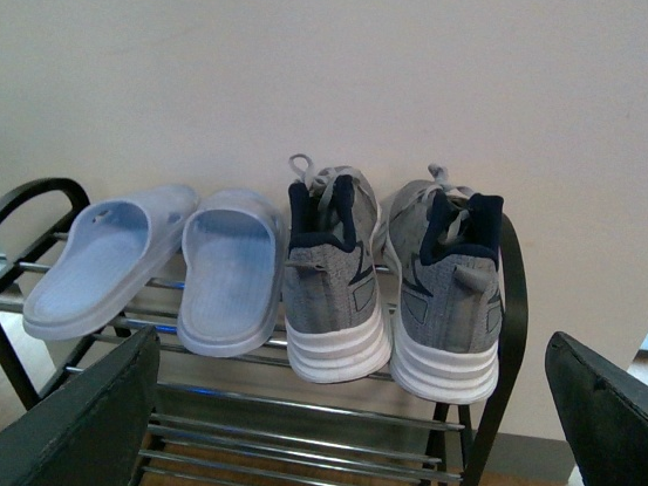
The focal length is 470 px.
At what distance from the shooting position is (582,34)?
0.405 m

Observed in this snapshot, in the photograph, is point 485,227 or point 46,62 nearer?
point 485,227

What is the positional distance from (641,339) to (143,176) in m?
0.623

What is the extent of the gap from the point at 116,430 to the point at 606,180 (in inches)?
20.17

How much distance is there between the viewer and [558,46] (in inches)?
16.20

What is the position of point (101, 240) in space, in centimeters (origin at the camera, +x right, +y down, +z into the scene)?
(-21.6, -0.2, 44.6)

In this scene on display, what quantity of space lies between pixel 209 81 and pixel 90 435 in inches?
17.73

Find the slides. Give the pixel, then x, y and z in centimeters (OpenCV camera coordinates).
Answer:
(111,258), at (-19.6, 1.4, 42.6)

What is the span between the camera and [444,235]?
318 millimetres

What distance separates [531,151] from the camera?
0.462 metres

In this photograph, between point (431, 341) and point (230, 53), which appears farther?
point (230, 53)

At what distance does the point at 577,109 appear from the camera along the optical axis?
43.7 cm

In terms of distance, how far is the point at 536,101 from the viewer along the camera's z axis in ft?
1.435

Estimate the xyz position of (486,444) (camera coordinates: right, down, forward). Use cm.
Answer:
(12.7, 15.7, 36.5)

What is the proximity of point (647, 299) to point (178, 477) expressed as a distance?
2.389 ft

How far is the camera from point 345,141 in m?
0.479

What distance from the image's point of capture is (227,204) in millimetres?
459

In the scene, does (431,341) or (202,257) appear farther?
(202,257)
